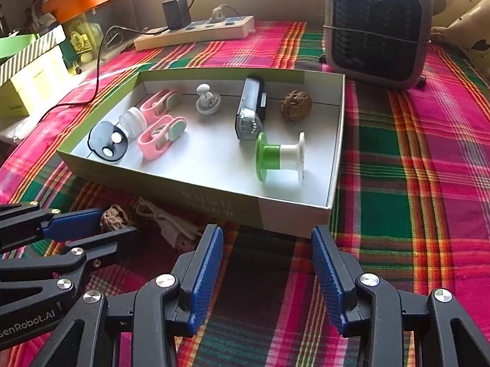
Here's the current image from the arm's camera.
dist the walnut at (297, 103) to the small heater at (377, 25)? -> About 125 millimetres, straight-line.
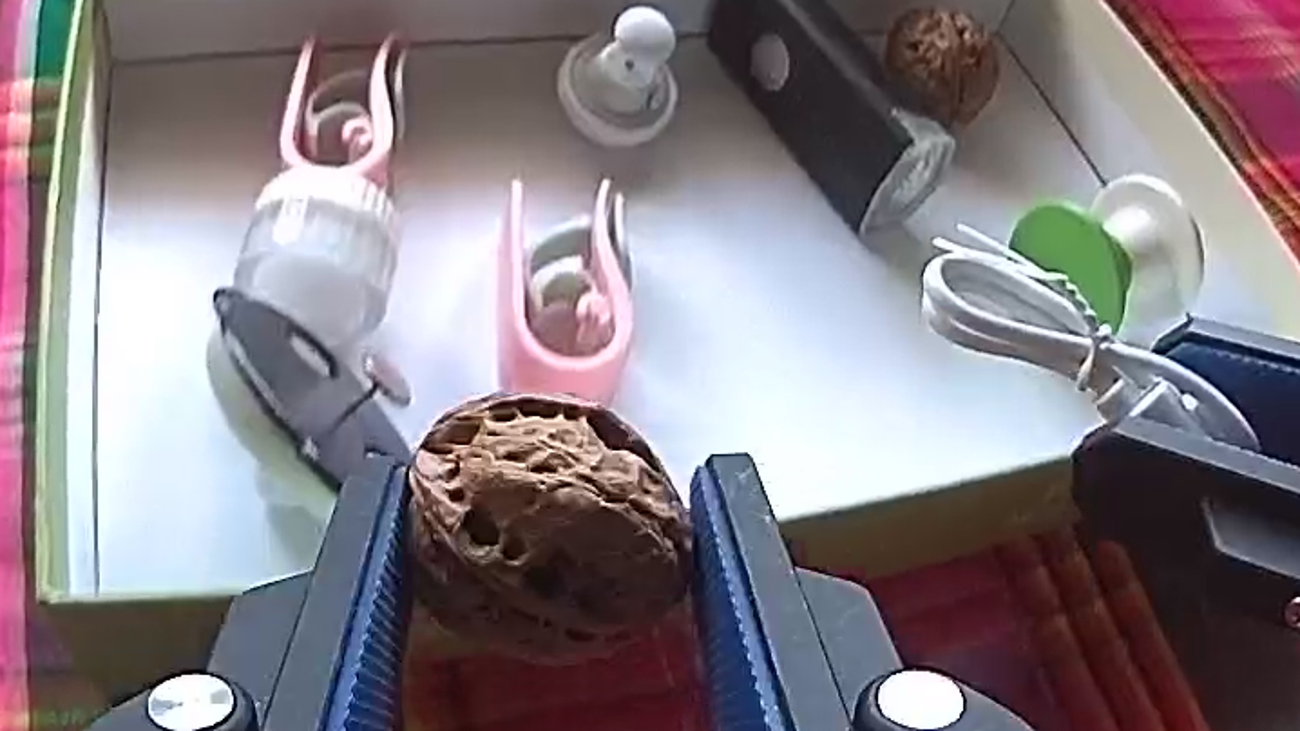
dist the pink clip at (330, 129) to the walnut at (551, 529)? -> About 128 millimetres, straight-line.
